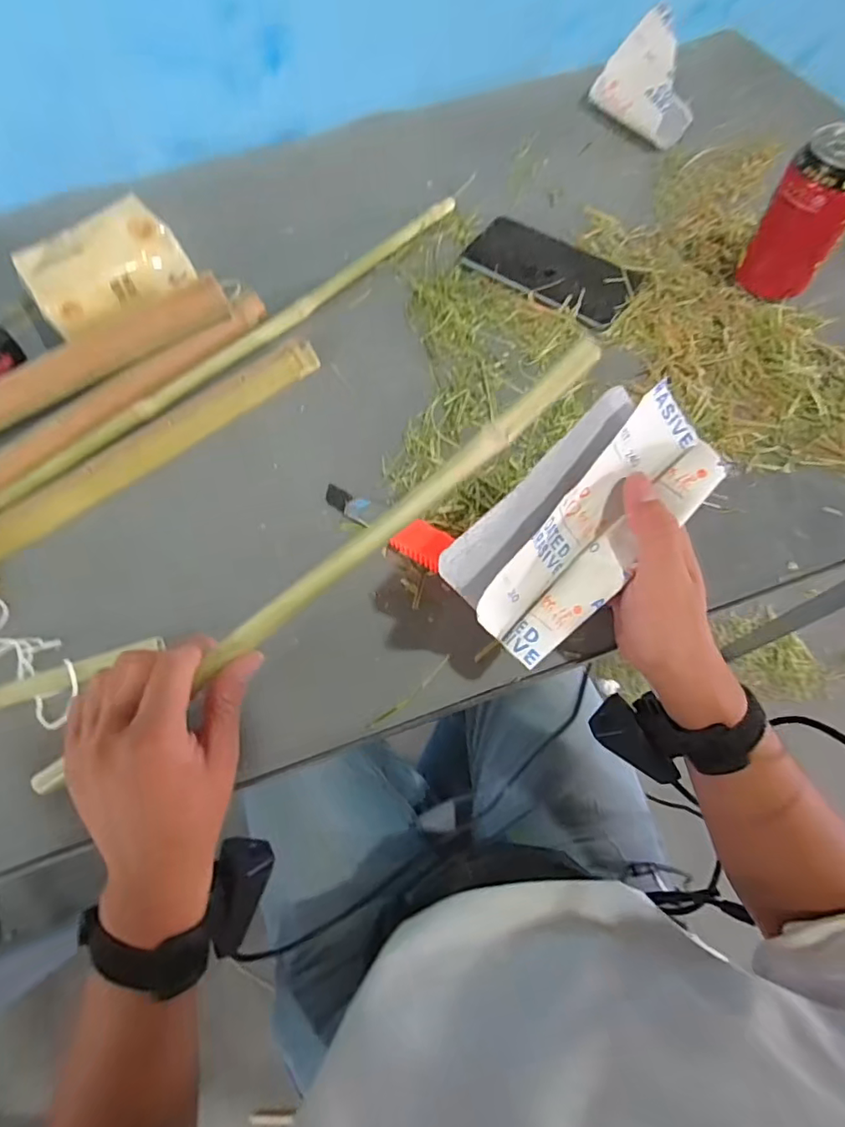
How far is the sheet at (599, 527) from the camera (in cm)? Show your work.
Edges: (479, 625), (686, 419)
Actual span parallel to the image plane ≈ 15.9 cm
Span in the image = sqrt((686 - 479)^2 + (625 - 419)^2) = 292 px
Focal length ≈ 550 px
Depth = focal length * actual span / span in the image = 550 * 15.9 / 292 = 29.9 cm
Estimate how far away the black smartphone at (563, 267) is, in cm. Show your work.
Edges: (480, 233), (625, 305)
Actual span parallel to the image plane ≈ 15.2 cm
Span in the image = sqrt((625 - 480)^2 + (305 - 233)^2) = 162 px
Depth = focal length * actual span / span in the image = 550 * 15.2 / 162 = 51.6 cm
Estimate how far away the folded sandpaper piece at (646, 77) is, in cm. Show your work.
Edges: (669, 8), (600, 112)
Actual span parallel to the image plane ≈ 13.1 cm
Span in the image = sqrt((669 - 600)^2 + (112 - 8)^2) = 125 px
Depth = focal length * actual span / span in the image = 550 * 13.1 / 125 = 57.6 cm
